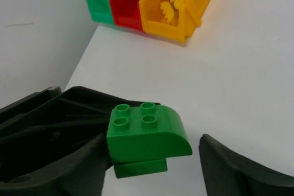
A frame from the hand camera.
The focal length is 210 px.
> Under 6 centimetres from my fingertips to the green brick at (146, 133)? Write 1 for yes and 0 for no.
1
